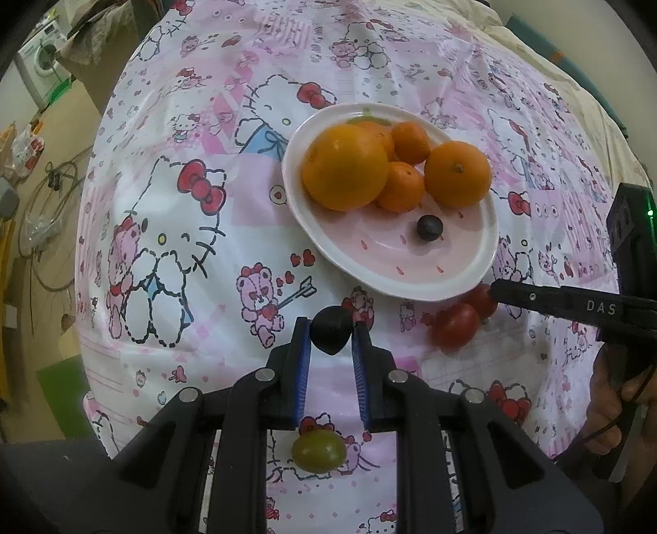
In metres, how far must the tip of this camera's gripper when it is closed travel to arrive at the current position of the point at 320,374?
0.042

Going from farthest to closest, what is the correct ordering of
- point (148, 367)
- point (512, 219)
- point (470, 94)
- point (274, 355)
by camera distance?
point (470, 94) → point (512, 219) → point (148, 367) → point (274, 355)

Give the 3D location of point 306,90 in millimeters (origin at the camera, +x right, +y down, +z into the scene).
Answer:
(-25, -185, 224)

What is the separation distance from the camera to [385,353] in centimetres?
9.3

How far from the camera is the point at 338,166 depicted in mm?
149

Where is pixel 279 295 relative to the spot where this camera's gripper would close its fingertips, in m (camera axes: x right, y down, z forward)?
(-0.032, -0.014, 0.029)

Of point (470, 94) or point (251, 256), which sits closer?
point (251, 256)

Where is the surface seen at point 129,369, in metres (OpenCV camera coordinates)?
(-0.127, 0.067, 0.112)

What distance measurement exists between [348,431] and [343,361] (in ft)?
0.163

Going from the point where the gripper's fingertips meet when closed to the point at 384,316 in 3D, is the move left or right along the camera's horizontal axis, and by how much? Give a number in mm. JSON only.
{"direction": "right", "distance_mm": 39}

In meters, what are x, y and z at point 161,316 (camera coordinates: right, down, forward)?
(-0.103, 0.032, 0.128)

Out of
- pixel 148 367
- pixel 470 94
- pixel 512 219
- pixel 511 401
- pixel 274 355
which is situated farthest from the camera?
pixel 470 94

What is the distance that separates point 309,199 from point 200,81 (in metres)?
0.184

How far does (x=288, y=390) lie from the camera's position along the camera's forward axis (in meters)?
0.074

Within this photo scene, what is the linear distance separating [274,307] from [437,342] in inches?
4.70

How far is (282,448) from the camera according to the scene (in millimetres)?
127

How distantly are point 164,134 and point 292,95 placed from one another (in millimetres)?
134

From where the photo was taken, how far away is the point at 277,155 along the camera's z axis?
0.608 feet

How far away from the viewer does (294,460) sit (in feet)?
0.384

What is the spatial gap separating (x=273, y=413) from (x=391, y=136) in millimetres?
222

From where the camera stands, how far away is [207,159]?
16.4 centimetres

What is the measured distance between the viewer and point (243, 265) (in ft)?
0.512

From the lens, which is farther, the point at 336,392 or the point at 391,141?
the point at 391,141

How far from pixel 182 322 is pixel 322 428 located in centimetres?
10.9

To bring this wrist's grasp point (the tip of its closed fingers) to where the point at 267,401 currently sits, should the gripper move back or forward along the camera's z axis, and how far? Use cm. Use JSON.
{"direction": "back", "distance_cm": 6.1}

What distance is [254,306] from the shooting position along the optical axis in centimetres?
15.1

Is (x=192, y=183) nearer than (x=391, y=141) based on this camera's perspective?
Yes
